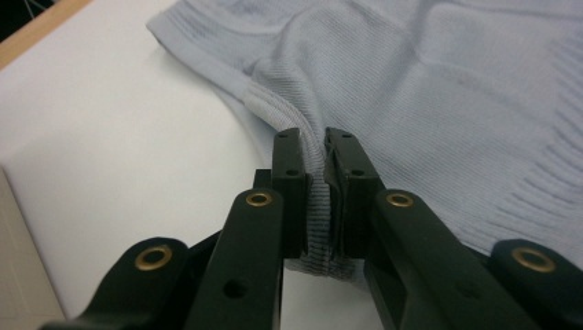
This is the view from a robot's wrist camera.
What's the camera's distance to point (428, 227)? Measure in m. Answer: Measured from the camera, point (428, 227) is 0.066 m away.
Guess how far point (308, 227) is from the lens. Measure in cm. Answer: Measured from the camera, point (308, 227) is 9.5 cm away.
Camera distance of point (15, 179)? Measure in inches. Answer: Along the camera's viewing axis, point (15, 179) is 7.5 in out.
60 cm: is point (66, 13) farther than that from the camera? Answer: No
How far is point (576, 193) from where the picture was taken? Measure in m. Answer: The range from the camera to point (576, 193) is 0.108 m.
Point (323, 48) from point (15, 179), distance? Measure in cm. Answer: Measured in 3D, the distance from point (323, 48) to point (15, 179) is 21.2 cm.
